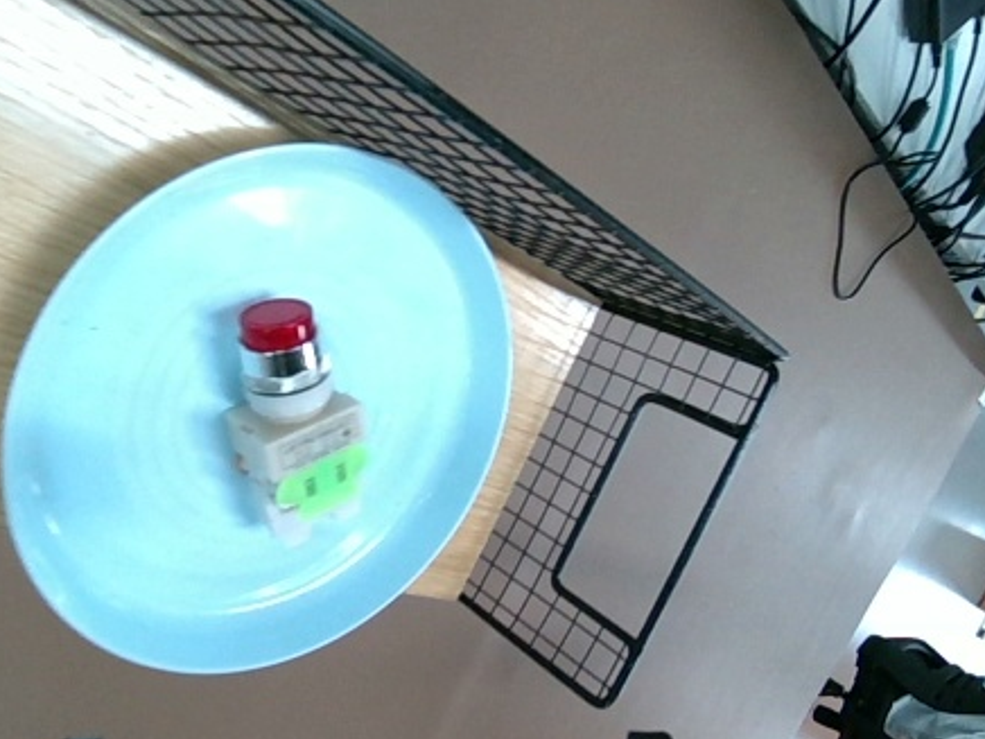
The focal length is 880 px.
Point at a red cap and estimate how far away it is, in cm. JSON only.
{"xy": [276, 324], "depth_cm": 26.6}
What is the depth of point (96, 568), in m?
0.278
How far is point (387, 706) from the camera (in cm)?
67.1
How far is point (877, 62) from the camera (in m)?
0.743
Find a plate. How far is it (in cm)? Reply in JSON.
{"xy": [145, 543], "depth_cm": 29.1}
